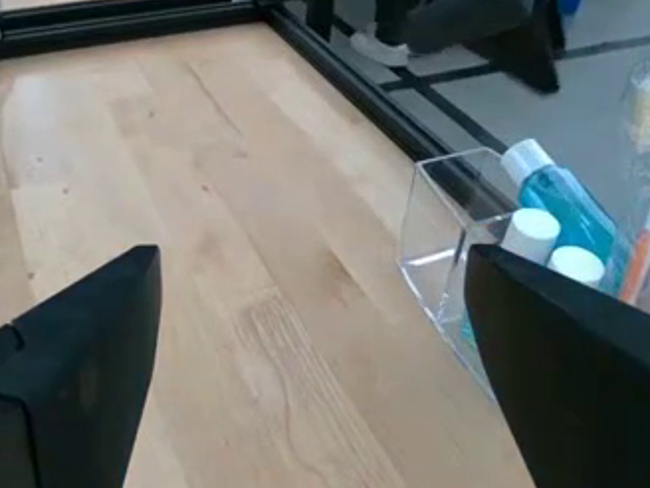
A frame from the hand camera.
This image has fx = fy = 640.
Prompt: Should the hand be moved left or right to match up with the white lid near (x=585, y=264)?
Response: right

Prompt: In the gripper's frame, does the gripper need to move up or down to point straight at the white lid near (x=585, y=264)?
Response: down

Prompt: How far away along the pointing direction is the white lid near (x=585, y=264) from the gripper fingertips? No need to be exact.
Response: 0.16 m

